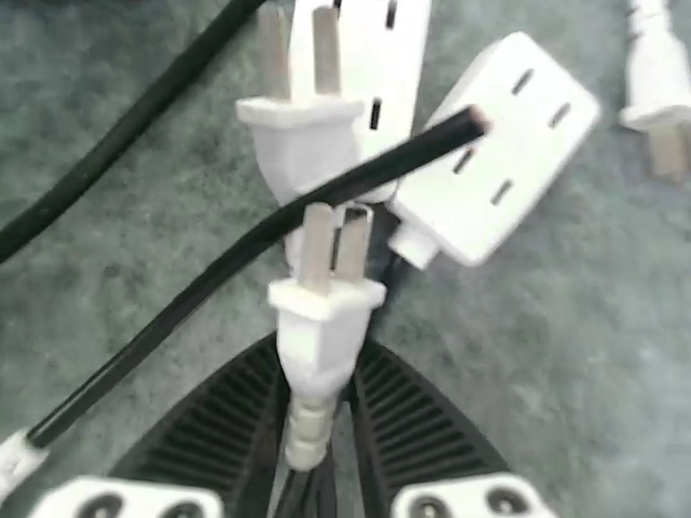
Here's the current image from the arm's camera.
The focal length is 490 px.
<question>Find the distance between the narrow white outlet socket seen at (378,42) and the camera. Measure in millimetres.</question>
<answer>111</answer>
<question>Work out how far the broader white outlet block seen at (503,152) is from the camera's viewpoint. Measure in millimetres.</question>
<answer>116</answer>
<question>What depth does the camera see pixel (27,487) at (millimetres)?</question>
<answer>125</answer>
